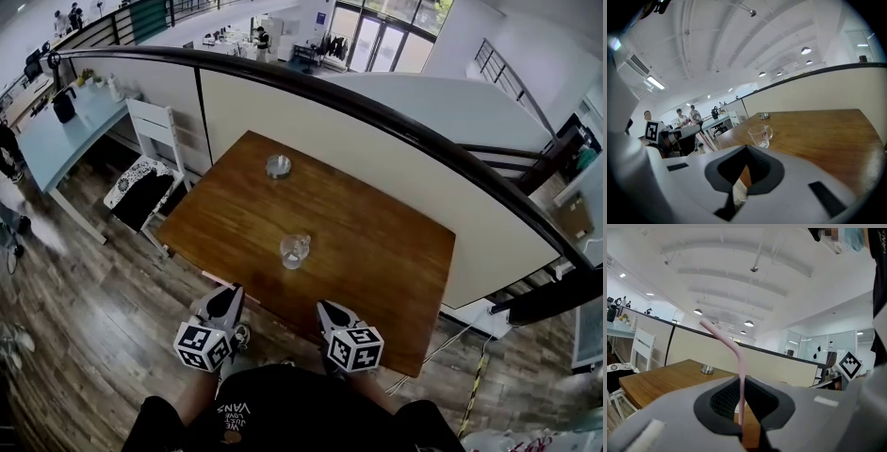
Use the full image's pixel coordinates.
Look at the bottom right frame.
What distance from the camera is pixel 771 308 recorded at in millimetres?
4331

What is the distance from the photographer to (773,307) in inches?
164.98

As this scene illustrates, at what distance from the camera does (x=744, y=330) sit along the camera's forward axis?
270.25 inches

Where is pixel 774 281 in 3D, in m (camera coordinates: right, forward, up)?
(1.139, 2.742, 2.370)

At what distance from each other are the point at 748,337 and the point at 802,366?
606.2 cm

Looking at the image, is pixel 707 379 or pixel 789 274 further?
pixel 789 274

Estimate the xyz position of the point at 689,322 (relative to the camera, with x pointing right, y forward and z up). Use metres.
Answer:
(-4.020, 4.758, 1.251)

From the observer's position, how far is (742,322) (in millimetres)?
6354

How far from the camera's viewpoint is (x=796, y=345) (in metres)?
4.076

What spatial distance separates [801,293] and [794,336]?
239.1 cm

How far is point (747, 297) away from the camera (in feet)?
12.764

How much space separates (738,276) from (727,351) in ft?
11.680

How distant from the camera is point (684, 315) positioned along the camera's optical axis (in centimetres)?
433.7

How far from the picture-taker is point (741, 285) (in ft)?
10.715

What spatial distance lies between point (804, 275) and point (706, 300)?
534.6 centimetres

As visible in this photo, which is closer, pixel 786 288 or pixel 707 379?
pixel 707 379

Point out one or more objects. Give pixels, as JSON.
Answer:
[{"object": "pink bendy straw", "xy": [741, 362]}]

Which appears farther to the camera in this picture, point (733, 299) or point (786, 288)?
point (733, 299)
